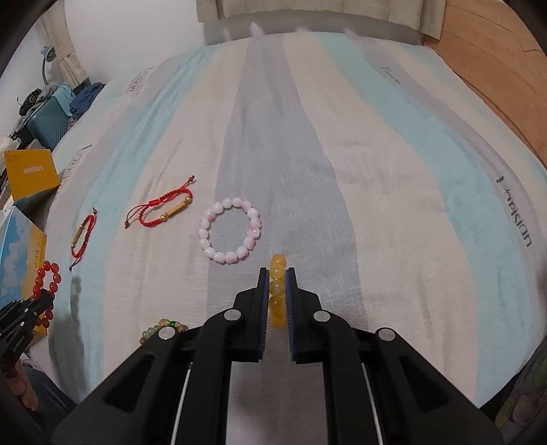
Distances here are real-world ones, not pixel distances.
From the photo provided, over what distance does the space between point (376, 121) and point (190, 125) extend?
0.356 m

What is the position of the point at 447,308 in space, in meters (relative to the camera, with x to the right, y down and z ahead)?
(0.177, 0.090, 0.155)

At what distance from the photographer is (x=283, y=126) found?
0.322m

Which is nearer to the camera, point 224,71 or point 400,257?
point 400,257

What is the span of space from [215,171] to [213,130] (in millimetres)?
118

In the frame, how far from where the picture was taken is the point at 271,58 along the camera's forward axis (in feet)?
1.824

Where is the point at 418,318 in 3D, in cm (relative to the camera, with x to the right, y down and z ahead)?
(13.5, 9.3, 15.8)

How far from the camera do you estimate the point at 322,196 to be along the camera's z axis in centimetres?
23.5

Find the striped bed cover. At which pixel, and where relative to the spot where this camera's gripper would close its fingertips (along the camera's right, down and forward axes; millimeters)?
[342, 154], offset (86, -132, 144)

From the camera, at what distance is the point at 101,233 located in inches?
8.97

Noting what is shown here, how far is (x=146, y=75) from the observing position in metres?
0.638

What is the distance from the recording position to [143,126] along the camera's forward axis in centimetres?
39.5

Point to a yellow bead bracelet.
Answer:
(277,291)

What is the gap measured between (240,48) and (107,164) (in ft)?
2.335

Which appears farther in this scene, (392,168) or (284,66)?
(284,66)

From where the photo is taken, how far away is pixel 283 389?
0.139 metres

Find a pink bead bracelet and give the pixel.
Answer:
(229, 229)

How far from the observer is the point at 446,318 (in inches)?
5.93

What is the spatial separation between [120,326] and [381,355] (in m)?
0.253

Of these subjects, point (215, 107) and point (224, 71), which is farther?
point (224, 71)
